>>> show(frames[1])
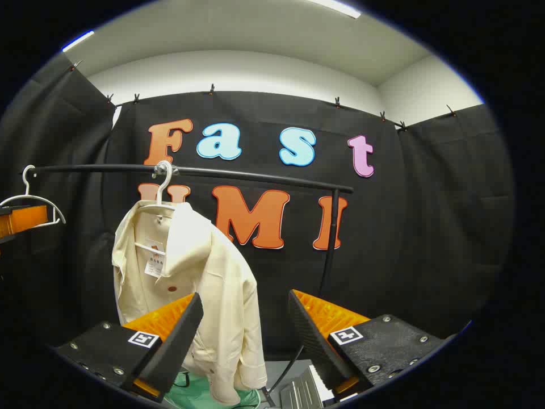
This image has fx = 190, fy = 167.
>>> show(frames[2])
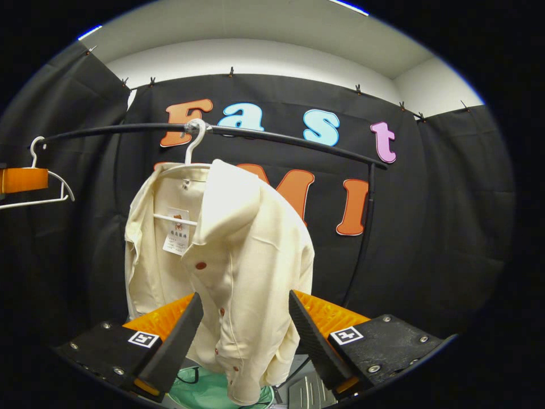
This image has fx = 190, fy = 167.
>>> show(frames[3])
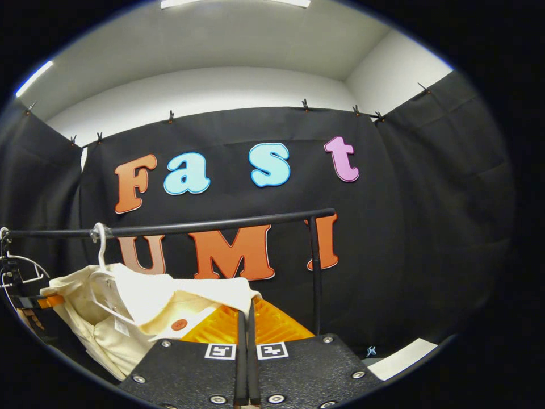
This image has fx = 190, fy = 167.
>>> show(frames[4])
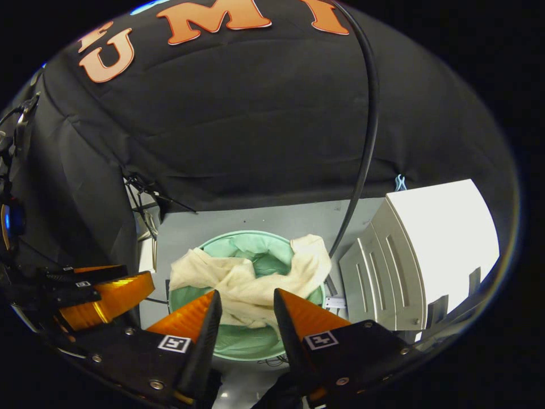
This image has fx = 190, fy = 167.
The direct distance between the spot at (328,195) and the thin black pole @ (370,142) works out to 905 mm.
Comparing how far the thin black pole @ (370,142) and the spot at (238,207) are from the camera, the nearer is the thin black pole @ (370,142).
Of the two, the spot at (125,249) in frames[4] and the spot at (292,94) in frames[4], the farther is the spot at (125,249) in frames[4].
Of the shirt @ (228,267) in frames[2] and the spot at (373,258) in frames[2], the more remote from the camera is the spot at (373,258) in frames[2].
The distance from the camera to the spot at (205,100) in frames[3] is 1000 mm.
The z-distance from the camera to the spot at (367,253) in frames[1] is 949 mm.
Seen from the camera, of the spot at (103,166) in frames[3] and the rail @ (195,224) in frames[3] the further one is the spot at (103,166) in frames[3].
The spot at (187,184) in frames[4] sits 939 mm from the camera.
